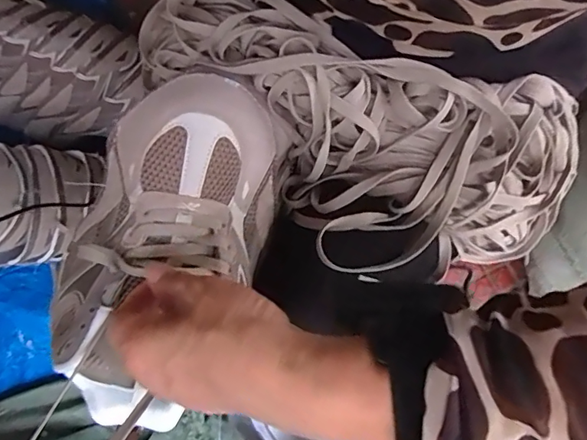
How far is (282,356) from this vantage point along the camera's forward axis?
19.5 centimetres

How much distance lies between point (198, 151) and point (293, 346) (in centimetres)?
15.1

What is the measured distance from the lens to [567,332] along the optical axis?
17.5cm

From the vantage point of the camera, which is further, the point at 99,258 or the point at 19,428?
the point at 19,428

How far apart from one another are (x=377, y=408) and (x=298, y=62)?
202mm

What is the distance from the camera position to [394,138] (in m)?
0.324

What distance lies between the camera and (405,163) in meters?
0.328

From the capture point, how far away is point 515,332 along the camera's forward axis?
18.3cm

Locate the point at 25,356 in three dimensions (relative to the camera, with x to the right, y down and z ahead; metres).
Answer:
(-0.451, 0.230, 0.769)

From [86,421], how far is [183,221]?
580 millimetres

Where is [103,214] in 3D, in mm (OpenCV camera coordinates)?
(-138, -4, 332)

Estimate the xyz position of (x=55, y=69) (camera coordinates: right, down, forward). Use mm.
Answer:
(-363, -230, 692)

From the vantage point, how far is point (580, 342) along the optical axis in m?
0.172

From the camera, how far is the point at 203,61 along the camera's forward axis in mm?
332

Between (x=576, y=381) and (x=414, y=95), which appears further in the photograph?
(x=414, y=95)

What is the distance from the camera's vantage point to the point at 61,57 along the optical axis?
2.247 ft

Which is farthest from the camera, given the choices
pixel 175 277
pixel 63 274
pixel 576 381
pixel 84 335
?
pixel 63 274

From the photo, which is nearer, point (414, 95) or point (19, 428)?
point (414, 95)

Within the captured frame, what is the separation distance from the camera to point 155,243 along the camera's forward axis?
30.5 centimetres

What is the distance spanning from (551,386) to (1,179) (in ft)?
2.165

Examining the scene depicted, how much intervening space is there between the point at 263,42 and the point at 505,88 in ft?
0.530

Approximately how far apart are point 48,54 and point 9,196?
23.2 centimetres

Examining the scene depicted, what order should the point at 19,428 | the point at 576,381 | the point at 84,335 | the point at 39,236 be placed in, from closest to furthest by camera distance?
1. the point at 576,381
2. the point at 84,335
3. the point at 39,236
4. the point at 19,428
